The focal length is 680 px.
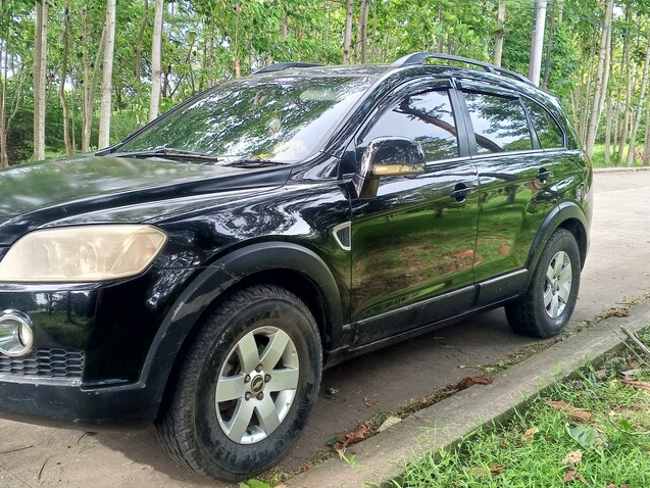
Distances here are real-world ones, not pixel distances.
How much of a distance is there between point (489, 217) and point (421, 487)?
176 centimetres

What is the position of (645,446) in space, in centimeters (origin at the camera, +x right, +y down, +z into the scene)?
(131, 83, 286)

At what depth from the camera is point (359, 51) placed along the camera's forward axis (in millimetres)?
12050

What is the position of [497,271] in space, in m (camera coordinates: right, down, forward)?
(1.00, 0.16, 3.99)

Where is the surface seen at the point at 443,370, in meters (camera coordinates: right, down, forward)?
(0.69, 0.74, 4.04)

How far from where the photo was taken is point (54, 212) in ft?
7.53

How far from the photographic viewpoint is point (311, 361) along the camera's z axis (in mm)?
2828

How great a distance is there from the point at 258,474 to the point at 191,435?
16.8 inches

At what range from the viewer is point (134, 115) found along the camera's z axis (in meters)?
18.4

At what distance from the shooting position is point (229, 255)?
2.46 m

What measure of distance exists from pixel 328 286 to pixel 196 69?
23513 millimetres

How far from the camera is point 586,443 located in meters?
2.82

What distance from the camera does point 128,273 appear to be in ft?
7.29

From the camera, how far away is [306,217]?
277 centimetres

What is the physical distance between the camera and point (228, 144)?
10.8ft

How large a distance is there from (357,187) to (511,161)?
4.77 ft

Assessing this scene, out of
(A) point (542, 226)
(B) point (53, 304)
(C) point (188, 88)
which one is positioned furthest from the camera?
(C) point (188, 88)

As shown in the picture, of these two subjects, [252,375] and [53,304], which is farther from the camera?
[252,375]

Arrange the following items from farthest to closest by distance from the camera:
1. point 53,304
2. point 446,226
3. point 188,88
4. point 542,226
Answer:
point 188,88 → point 542,226 → point 446,226 → point 53,304

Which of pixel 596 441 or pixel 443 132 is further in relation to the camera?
pixel 443 132

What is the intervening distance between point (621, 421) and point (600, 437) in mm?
206

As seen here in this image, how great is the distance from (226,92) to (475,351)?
2.24m

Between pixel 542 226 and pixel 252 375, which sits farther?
pixel 542 226
